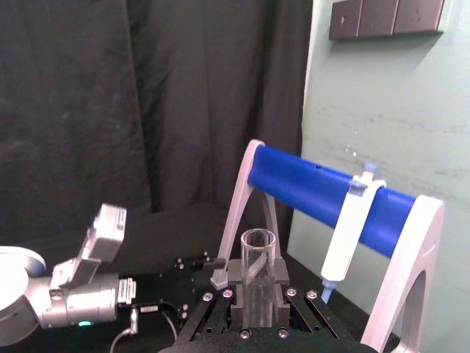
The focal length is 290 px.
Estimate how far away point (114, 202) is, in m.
0.764
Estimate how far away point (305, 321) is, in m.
0.120
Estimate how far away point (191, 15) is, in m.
0.687
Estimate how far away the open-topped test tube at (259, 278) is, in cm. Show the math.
Physical size ≈ 1.5 cm
Edges: (242, 279), (274, 278)
Apparent size = √((274 − 242)² + (279 − 278)²) = 32 px
Distance = focal length × physical size ÷ apparent size = 290 × 1.5 ÷ 32 = 13.6 cm
